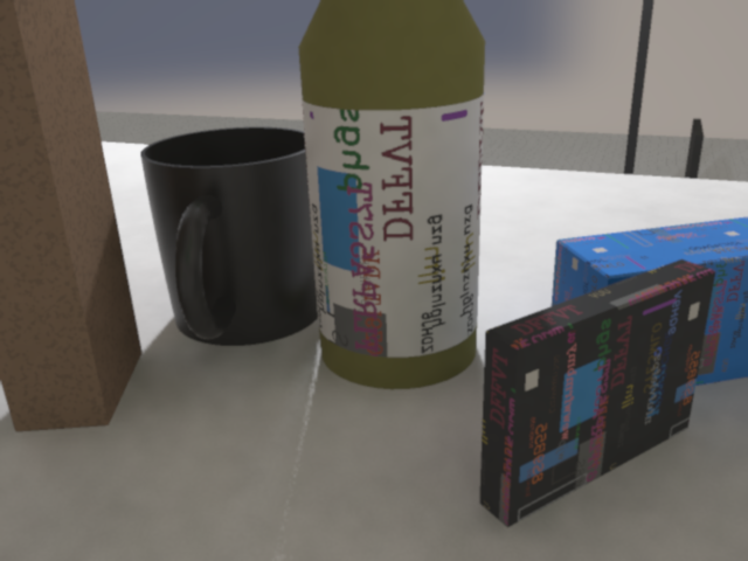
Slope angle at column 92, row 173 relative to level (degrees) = 90
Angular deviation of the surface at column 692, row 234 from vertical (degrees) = 90
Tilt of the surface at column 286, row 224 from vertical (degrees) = 2
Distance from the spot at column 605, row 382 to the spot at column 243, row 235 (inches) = 6.3
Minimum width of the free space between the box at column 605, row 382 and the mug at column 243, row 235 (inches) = 4.6
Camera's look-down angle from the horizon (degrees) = 24
